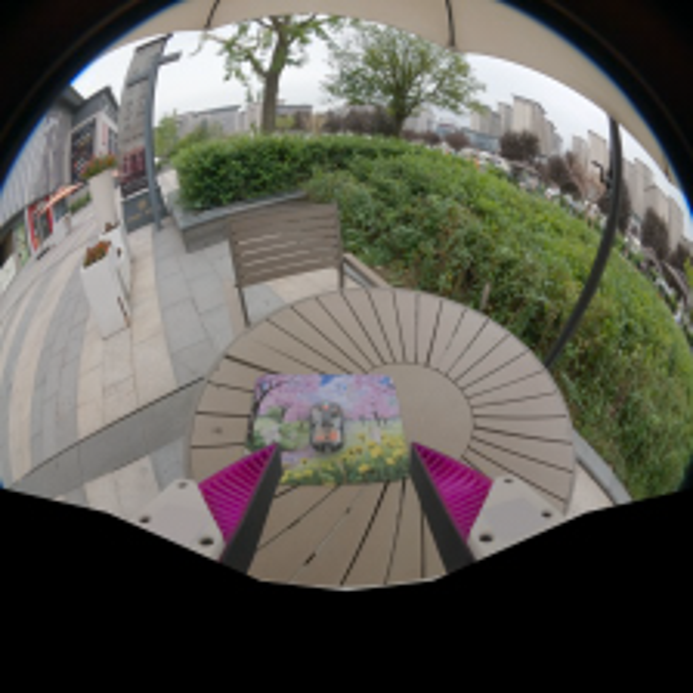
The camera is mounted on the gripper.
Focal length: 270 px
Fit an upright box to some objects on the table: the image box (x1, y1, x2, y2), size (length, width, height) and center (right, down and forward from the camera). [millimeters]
floral mouse pad: [248, 374, 408, 486]; [267, 213, 30]; [-34, 127, 450] mm

